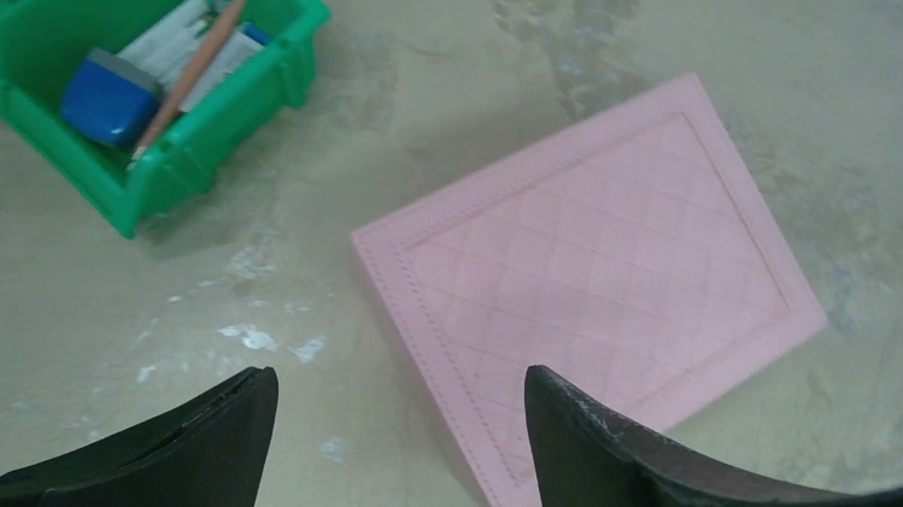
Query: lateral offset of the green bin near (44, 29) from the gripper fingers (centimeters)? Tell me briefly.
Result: Roughly 21.1cm left.
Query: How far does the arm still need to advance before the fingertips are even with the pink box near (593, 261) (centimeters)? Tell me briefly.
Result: 12.1cm along the approach axis.
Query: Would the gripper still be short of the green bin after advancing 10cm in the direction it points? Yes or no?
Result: yes
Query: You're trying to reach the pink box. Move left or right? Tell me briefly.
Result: My answer: right.
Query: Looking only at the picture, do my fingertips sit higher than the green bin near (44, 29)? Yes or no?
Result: No.
